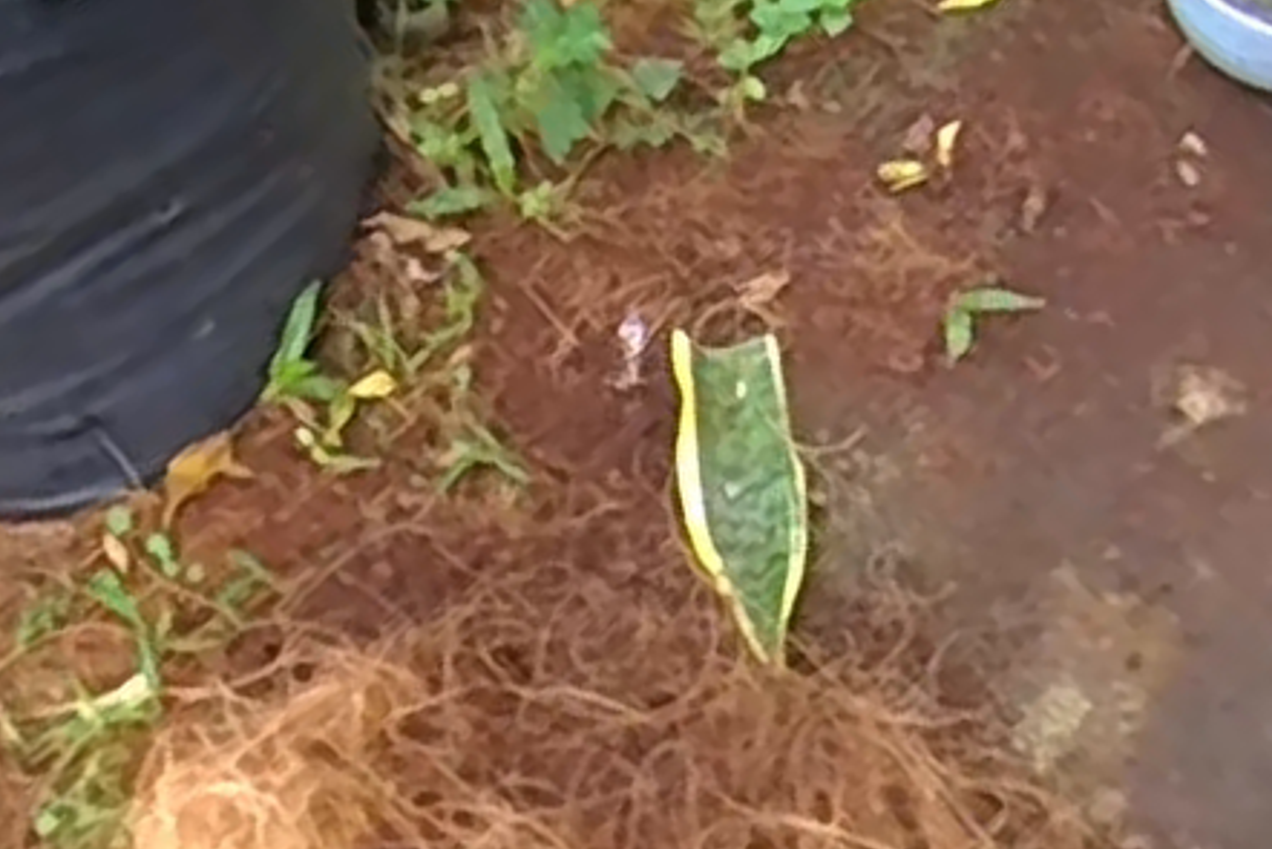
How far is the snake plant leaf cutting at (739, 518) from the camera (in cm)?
69.5
